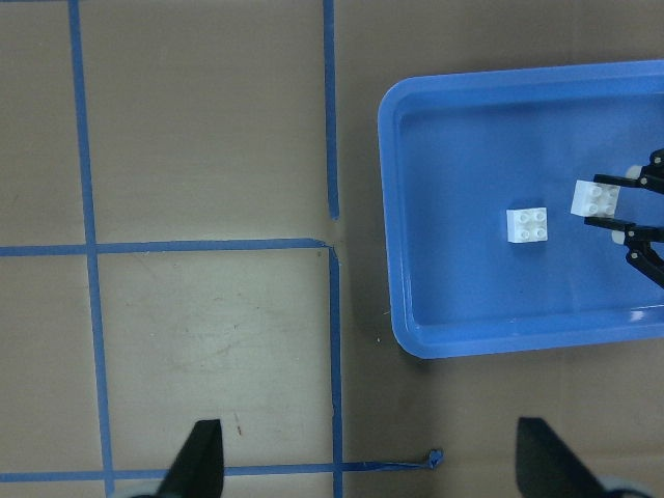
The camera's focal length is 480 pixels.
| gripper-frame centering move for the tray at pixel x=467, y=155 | 0.117 m right, 0.116 m up |
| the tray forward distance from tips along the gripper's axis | 0.334 m |
